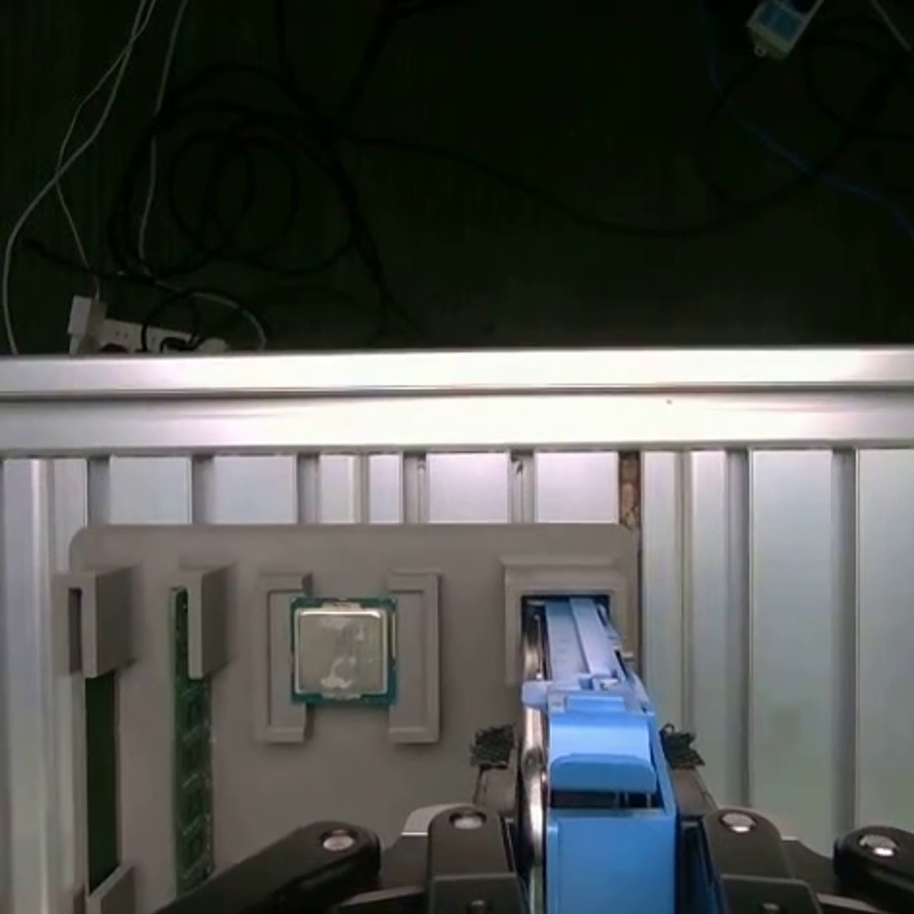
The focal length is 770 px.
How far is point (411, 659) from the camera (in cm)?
26.6
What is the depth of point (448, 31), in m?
1.085
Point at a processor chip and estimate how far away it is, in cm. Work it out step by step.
Pixel: (339, 636)
Opposite edges: (293, 651), (392, 651)
Size in pixels = 392 - 293 = 99 px
True size ≈ 3.4 cm
Distance = focal length · true size / size in pixels = 770 · 3.4 / 99 = 26.4 cm
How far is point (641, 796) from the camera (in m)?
0.121
